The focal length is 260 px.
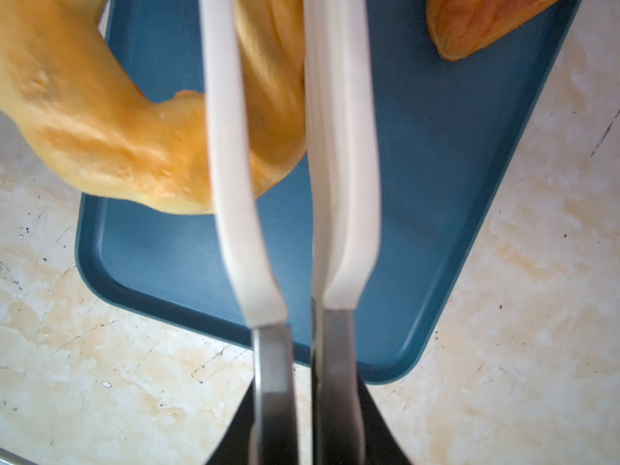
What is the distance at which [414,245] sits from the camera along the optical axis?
0.650ft

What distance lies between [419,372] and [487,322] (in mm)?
68

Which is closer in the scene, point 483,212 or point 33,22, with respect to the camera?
point 33,22

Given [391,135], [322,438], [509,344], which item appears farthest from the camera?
[509,344]

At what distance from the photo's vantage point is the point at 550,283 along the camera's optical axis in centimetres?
21.5

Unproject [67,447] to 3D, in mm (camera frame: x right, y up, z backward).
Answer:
(-220, -181, -234)

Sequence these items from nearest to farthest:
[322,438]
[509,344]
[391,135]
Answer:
[322,438] < [391,135] < [509,344]

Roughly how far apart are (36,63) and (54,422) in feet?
0.983

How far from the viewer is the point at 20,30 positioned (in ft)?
0.209

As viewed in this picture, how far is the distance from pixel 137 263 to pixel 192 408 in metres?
0.129

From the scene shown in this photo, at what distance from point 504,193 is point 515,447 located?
0.221 meters

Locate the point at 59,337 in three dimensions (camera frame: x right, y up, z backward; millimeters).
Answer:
(-207, -81, -212)

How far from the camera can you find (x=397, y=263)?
201 mm

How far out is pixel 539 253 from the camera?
20.9cm

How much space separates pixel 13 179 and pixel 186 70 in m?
0.151

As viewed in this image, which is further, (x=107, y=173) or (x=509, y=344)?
(x=509, y=344)

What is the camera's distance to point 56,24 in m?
0.067

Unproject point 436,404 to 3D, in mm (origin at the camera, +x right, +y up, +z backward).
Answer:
(111, -141, -236)

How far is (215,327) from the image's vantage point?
0.205 m

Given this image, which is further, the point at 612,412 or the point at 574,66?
the point at 612,412

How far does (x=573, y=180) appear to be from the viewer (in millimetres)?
198

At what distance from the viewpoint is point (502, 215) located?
202 millimetres

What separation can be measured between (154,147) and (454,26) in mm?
171
